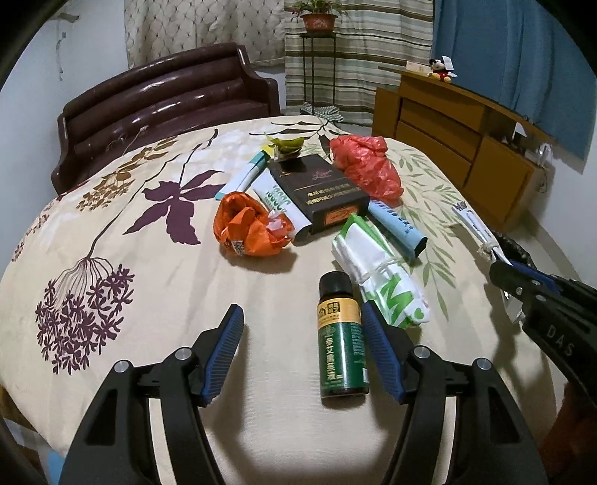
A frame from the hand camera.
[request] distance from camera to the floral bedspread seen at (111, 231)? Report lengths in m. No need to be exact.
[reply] About 0.19 metres from the camera.
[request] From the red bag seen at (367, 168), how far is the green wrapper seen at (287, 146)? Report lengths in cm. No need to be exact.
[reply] The distance is about 8 centimetres.
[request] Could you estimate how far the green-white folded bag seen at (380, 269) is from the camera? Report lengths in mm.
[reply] The camera is 125 millimetres from the green-white folded bag seen at (380, 269).
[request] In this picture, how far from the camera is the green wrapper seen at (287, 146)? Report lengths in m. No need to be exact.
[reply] Around 0.20 metres.
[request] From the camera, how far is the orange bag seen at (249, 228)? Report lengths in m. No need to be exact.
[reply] Looks like 0.15 metres.
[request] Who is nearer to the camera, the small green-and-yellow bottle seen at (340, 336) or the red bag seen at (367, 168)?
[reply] Closer: the small green-and-yellow bottle
